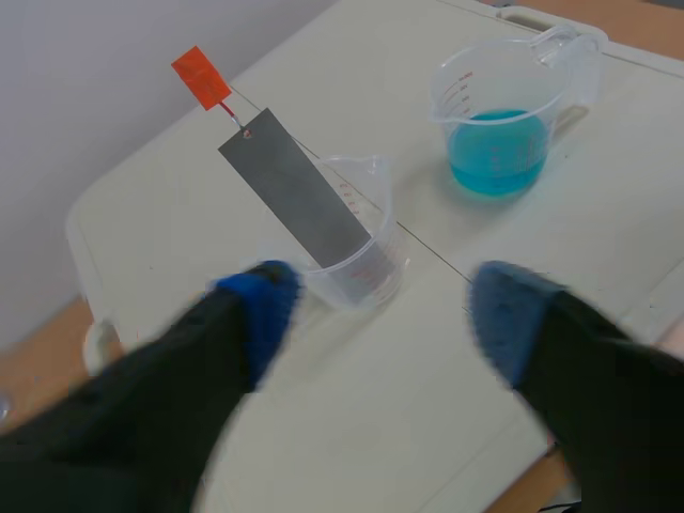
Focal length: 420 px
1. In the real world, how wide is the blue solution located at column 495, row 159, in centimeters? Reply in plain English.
The breadth of the blue solution located at column 495, row 159 is about 7 centimeters.
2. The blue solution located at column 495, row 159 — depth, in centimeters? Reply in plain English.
The blue solution located at column 495, row 159 has a depth from the camera of 32 centimeters.
